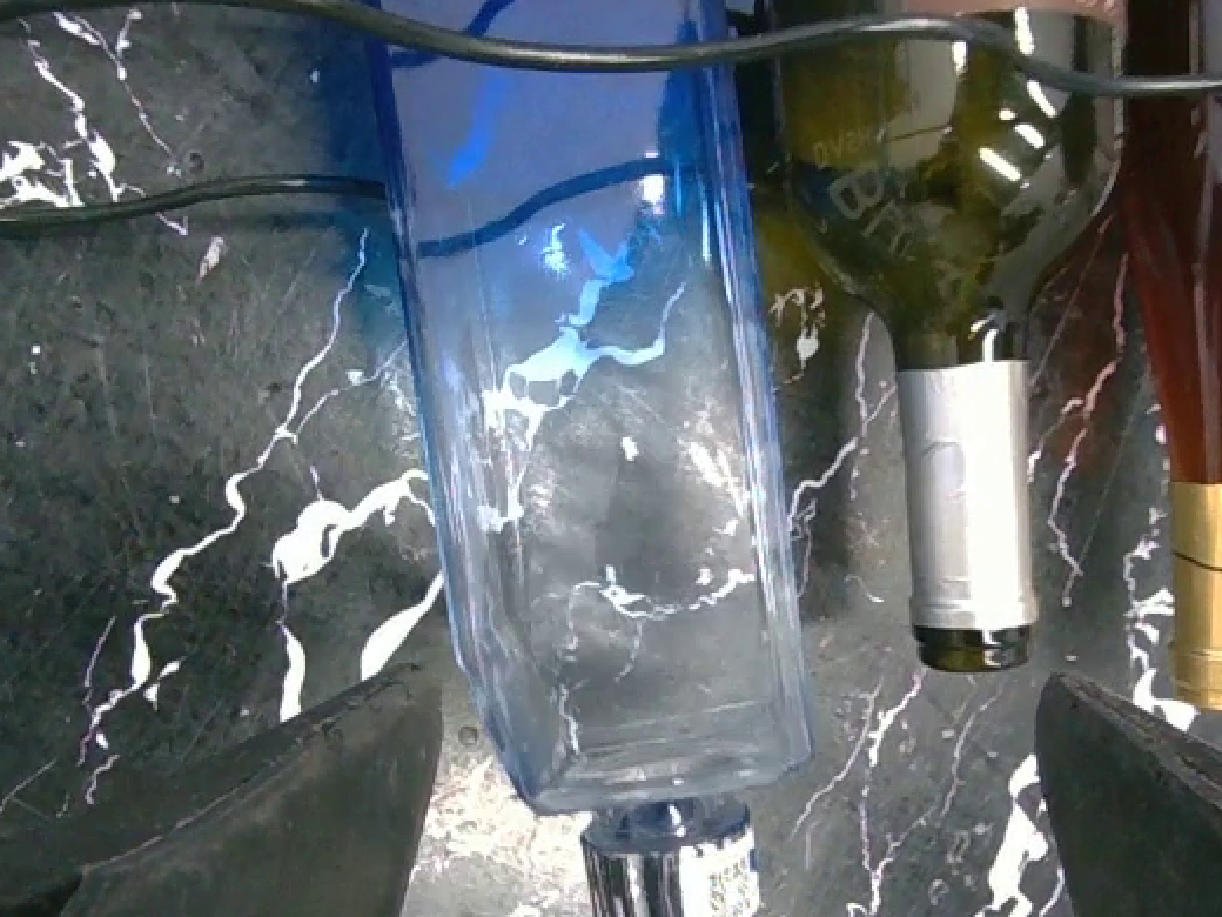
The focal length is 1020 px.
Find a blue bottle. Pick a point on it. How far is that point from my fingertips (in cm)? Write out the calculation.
Where the fingertips would meet: at (733, 695), depth ≈ 14.9 cm
Blue bottle: at (565, 175), depth ≈ 16.3 cm
Ahead = object depth − fingertip depth = 16.3 − 14.9 = 1.4 cm
Right of the fingertips ≈ -2.7 cm
Down from the fingertips ≈ -8.2 cm
Total distance = √(ahead² + right² + down²) = √(1.4² + (-2.7)² + (-8.2)²) = 8.7 cm
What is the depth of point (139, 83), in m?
0.205
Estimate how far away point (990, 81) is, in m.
0.197
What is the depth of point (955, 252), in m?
0.210
